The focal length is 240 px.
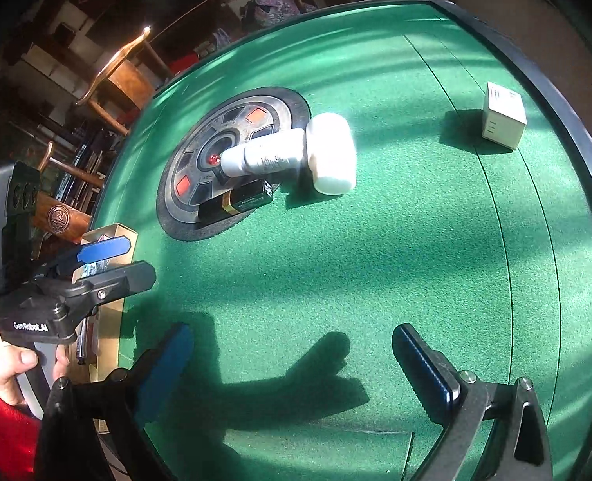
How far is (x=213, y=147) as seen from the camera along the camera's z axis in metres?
0.276

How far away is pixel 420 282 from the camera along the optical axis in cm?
13.6

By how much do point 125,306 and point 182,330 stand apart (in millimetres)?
241

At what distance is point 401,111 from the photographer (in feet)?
0.608

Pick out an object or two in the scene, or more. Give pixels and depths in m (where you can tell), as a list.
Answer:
- wooden chair [116,78]
- white bottle [269,158]: 0.187 m
- small white carton [504,116]
- cardboard box [112,309]: 0.235 m
- long black box [237,205]: 0.200 m
- white block-shaped container [332,153]: 0.157 m

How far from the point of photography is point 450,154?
0.154 m

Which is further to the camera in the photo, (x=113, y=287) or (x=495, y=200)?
(x=495, y=200)

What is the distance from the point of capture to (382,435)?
10.8 centimetres

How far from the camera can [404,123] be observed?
0.589 feet

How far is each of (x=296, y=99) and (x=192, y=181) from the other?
158 millimetres

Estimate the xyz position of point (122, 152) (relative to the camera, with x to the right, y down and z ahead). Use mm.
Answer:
(-461, -244, 487)

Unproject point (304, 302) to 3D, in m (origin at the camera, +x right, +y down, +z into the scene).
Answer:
(0.006, 0.043, 0.163)

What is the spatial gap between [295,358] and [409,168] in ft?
0.533

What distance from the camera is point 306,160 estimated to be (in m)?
0.183

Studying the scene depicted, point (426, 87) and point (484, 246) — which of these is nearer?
point (484, 246)

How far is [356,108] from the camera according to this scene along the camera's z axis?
0.207 metres

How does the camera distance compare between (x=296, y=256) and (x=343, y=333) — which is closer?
(x=343, y=333)

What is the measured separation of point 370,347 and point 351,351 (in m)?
0.012
